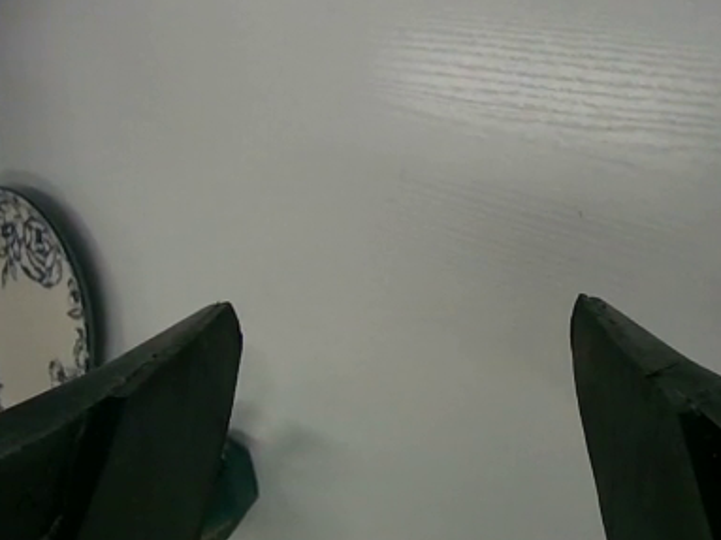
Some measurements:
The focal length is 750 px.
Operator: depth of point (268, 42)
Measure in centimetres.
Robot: 43.7 centimetres
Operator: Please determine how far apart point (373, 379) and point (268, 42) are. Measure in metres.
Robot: 0.206 metres
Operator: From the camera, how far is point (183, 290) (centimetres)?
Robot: 51.3 centimetres
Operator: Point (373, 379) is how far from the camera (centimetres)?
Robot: 43.0 centimetres
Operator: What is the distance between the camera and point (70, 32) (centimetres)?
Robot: 54.7 centimetres
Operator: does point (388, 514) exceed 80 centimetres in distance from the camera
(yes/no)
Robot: No
